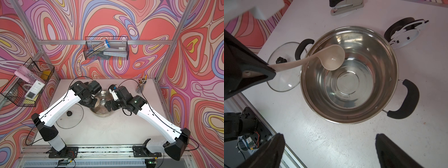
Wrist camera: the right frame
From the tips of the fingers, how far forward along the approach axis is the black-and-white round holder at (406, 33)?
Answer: Still 252 millimetres.
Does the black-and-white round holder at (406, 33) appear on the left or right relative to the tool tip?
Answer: I'd say right.
